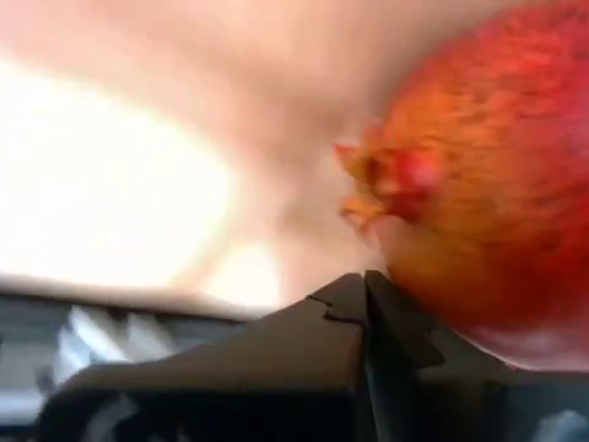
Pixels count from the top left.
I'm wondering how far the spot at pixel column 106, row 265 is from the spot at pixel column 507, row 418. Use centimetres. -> Around 11.3cm
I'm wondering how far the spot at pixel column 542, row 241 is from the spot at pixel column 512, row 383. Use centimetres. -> Around 5.4cm
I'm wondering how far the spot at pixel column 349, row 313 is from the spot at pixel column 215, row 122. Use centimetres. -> Around 5.6cm
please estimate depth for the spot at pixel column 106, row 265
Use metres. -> Around 0.119m
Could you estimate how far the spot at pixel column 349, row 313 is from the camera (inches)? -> Around 3.0in
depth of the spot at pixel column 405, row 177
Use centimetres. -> Around 8.5cm
